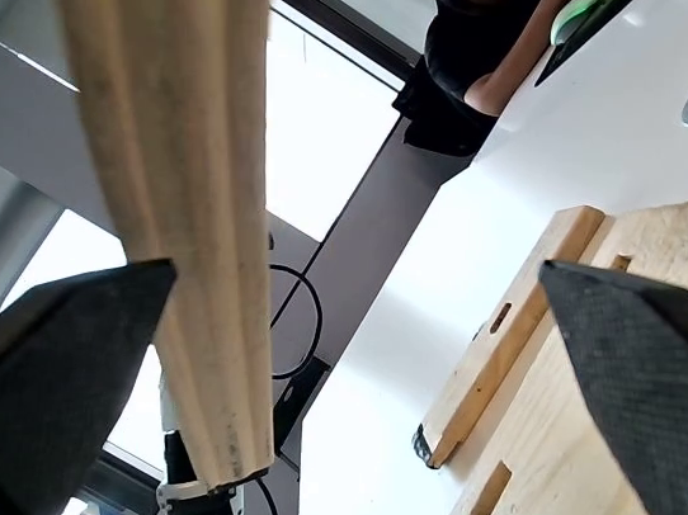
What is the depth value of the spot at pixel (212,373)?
The spot at pixel (212,373) lies at roughly 174 mm from the camera.
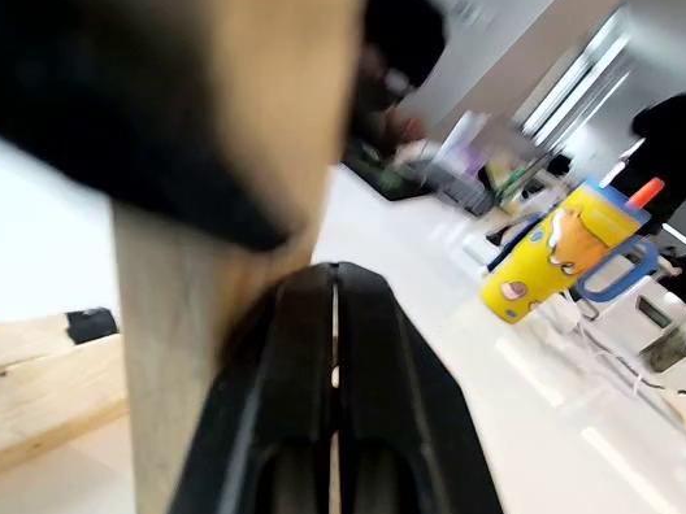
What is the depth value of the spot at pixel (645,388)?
The spot at pixel (645,388) lies at roughly 571 mm from the camera.
